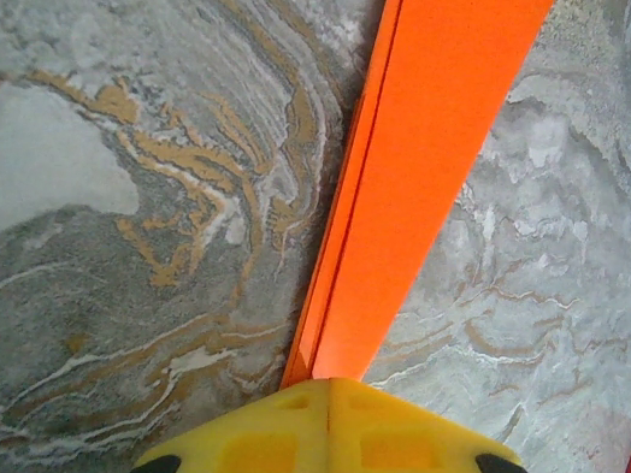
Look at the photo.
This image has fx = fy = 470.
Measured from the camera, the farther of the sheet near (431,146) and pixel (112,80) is the sheet near (431,146).
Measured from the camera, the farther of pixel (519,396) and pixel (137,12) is pixel (519,396).
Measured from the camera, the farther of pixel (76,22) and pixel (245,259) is pixel (245,259).
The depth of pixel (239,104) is 7.5 cm.
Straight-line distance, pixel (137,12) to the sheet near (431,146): 6.5 cm.
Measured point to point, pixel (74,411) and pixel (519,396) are 13.5 cm apart.
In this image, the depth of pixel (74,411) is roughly 6.6 cm.
